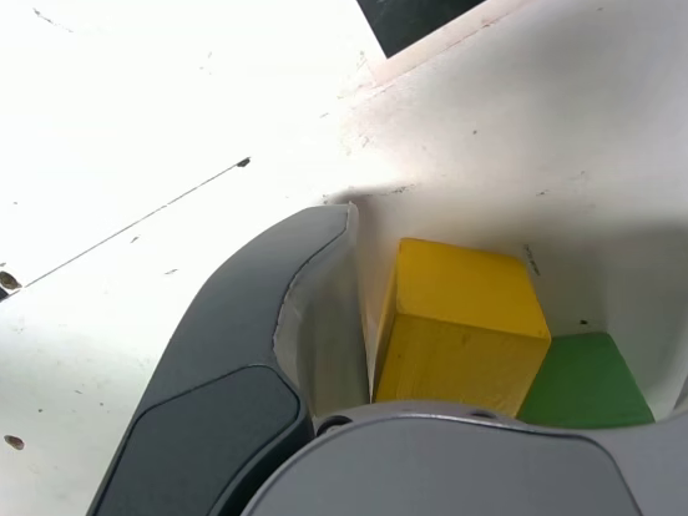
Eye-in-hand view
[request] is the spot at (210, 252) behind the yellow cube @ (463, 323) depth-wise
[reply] yep
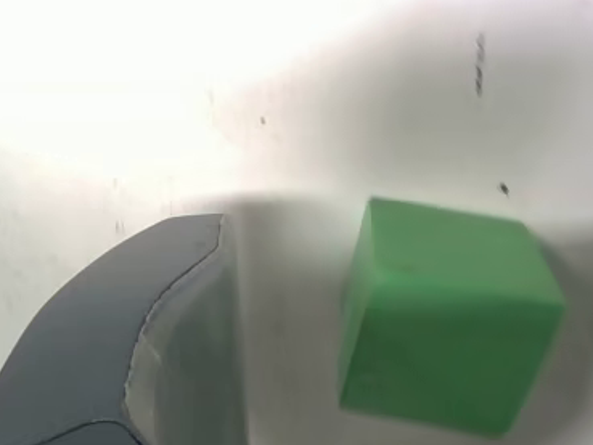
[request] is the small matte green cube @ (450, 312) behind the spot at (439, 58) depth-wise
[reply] nope
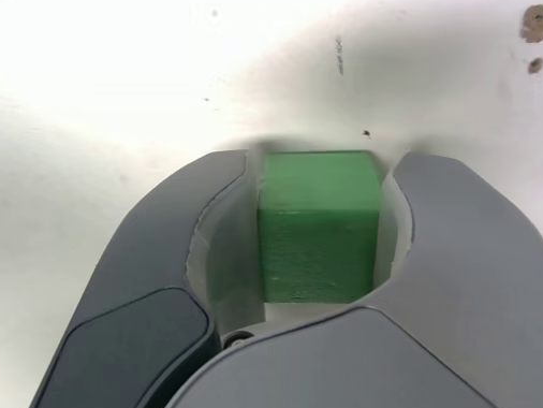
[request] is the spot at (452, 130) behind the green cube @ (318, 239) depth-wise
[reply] yep
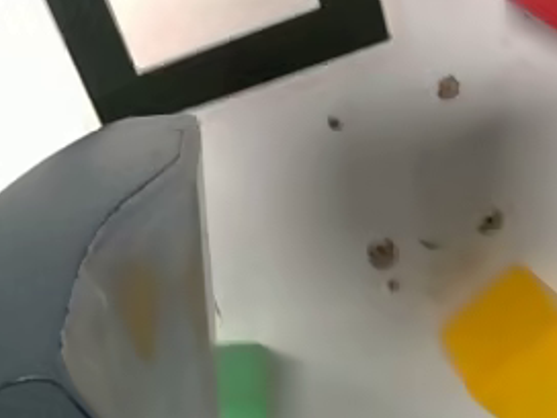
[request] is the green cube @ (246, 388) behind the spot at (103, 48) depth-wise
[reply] yep
